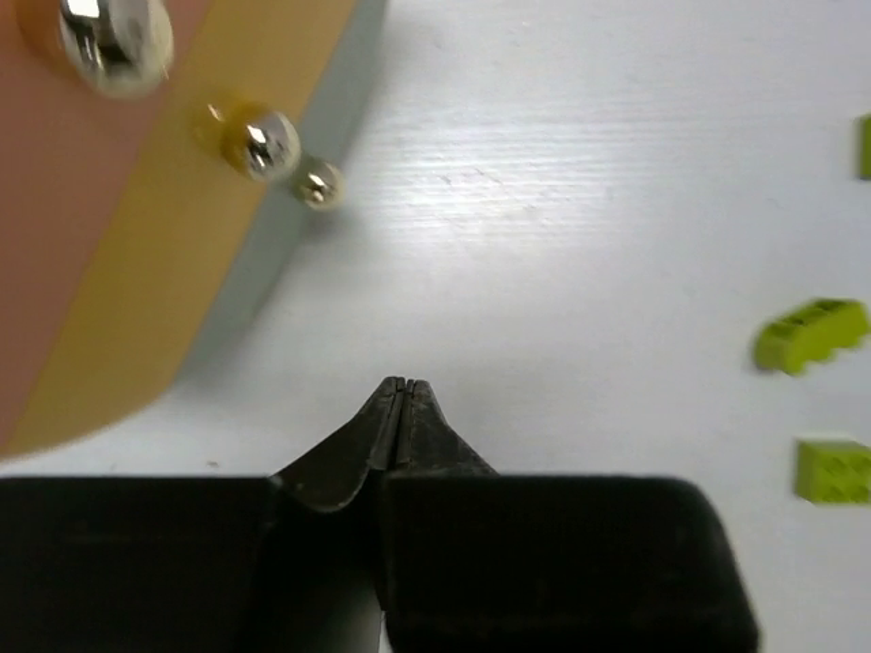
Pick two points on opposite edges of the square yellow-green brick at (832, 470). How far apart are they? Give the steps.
Real span: about 3.3 cm
Edges: (832, 441), (832, 502)
Apparent span = 502 - 441 = 61 px
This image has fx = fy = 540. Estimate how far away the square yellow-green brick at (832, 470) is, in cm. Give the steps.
Distance from the camera = focal length * real span / apparent span = 540 * 3.3 / 61 = 29.2 cm
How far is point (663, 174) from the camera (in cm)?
29.5
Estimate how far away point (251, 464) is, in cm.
31.5
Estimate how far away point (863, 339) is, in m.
0.300
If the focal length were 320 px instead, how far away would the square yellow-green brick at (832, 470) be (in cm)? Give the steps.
Distance from the camera = focal length * real span / apparent span = 320 * 3.3 / 61 = 17.3 cm
